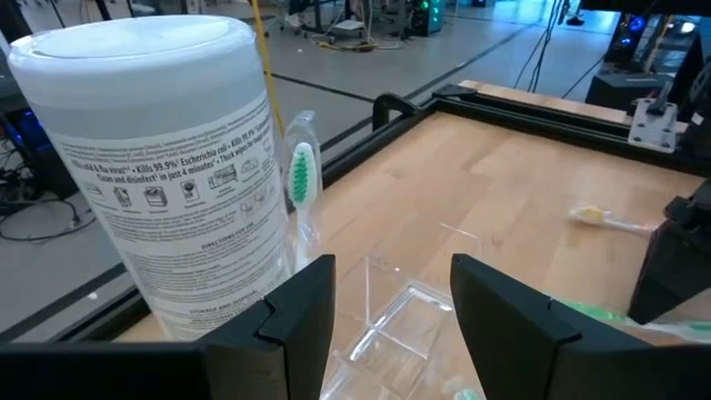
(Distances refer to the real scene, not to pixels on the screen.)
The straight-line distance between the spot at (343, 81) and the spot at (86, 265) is 8 ft.
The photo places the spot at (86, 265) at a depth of 5 ft.
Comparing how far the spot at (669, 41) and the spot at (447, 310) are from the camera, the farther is the spot at (669, 41).
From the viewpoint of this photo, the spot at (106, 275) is 5 ft away.
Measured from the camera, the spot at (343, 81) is 10 ft away.
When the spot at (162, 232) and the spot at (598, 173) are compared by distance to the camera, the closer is the spot at (162, 232).
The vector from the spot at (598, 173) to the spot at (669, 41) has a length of 12 ft.
